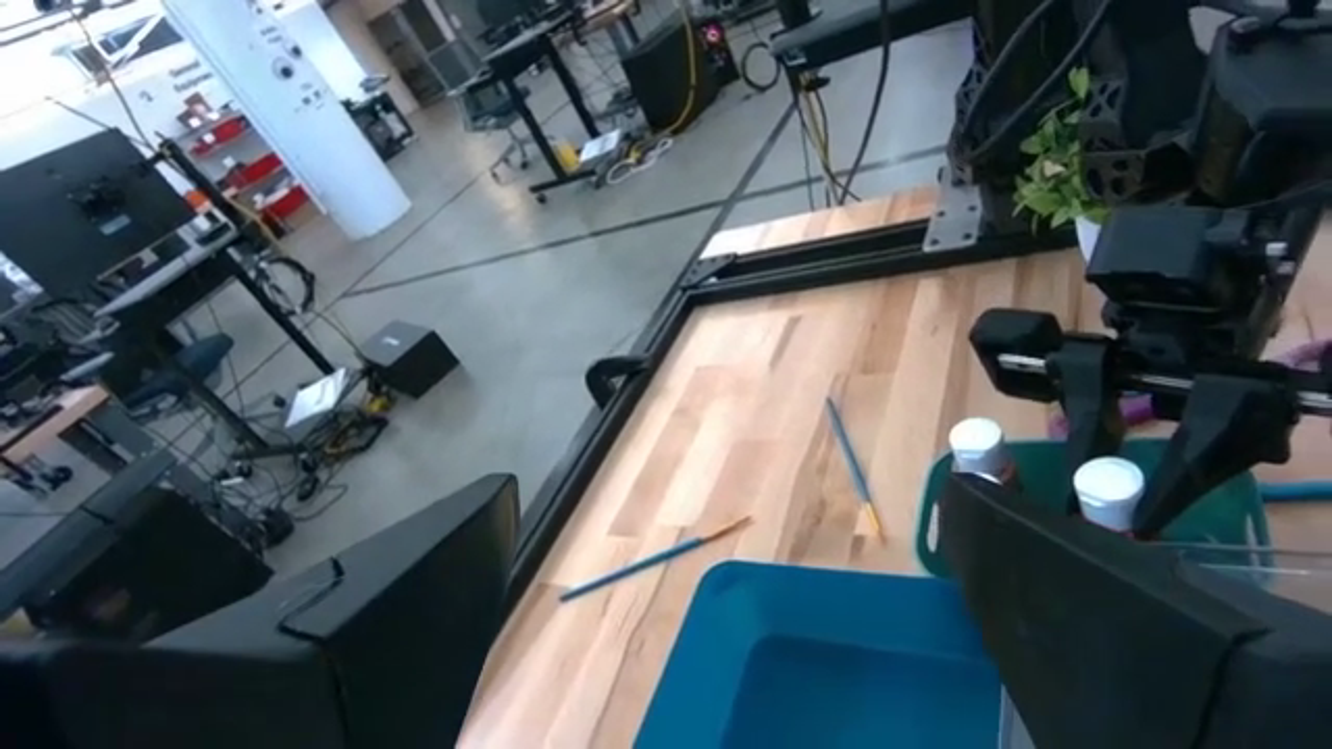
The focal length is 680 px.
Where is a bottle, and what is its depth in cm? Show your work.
Location: (979, 446)
Opposite edges: (952, 453), (1010, 453)
Apparent size = 1010 - 952 = 58 px
True size ≈ 3.0 cm
Depth = focal length * true size / apparent size = 680 * 3.0 / 58 = 35.2 cm
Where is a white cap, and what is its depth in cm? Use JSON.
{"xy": [1108, 477], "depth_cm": 30.1}
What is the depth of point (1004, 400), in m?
0.508
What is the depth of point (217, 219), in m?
2.967
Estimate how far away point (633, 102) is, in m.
4.998
